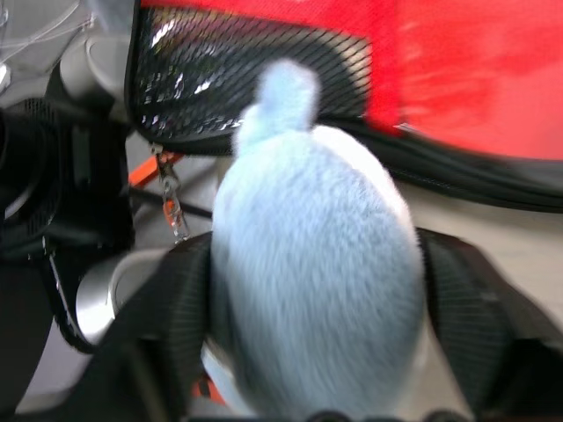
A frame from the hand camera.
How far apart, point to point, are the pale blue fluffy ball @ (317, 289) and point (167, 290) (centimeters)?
Close to 3.1 centimeters.
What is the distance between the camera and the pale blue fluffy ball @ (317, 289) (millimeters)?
75 millimeters, roughly.
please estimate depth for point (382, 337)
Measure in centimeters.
It's roughly 7.5 centimeters from the lens.
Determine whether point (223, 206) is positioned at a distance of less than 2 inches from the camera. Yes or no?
No.
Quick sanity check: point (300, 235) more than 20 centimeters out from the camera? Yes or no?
No.
